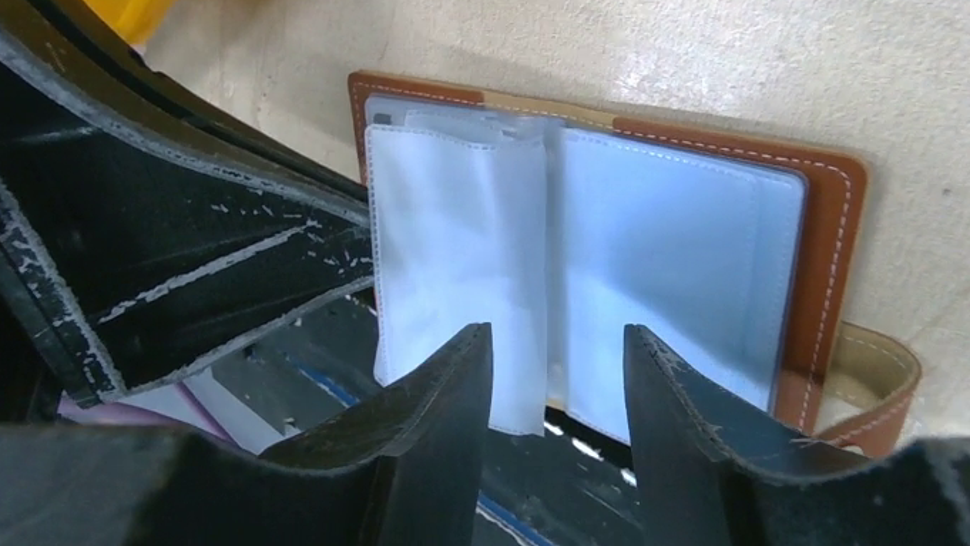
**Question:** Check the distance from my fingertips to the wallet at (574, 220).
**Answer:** roughly 3.5 centimetres

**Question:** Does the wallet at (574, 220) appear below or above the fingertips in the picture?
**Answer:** above

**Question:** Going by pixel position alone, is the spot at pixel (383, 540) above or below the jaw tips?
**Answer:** below

